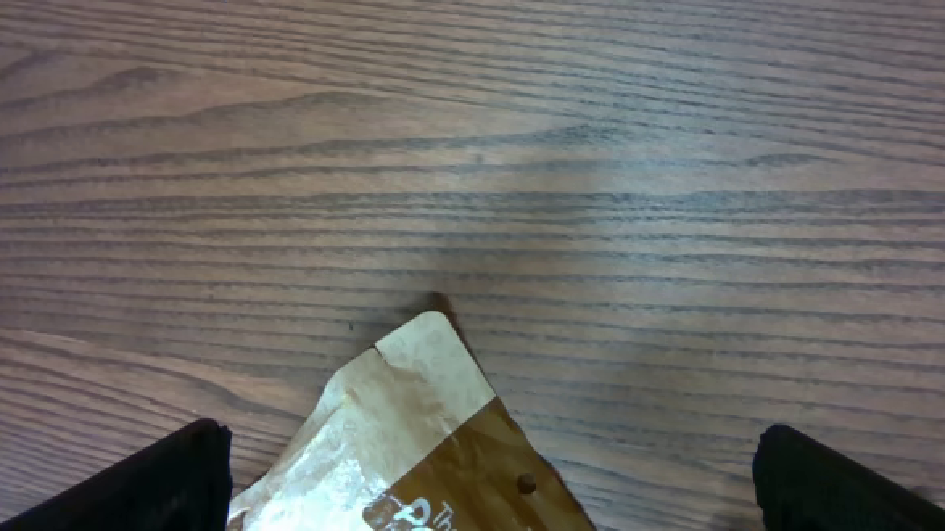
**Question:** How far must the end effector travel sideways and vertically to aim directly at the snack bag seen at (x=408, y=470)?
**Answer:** To point right at the snack bag, I need to shift 35 mm to the left and 73 mm down.

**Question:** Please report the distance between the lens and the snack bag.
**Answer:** Measured from the camera, the snack bag is 183 mm away.

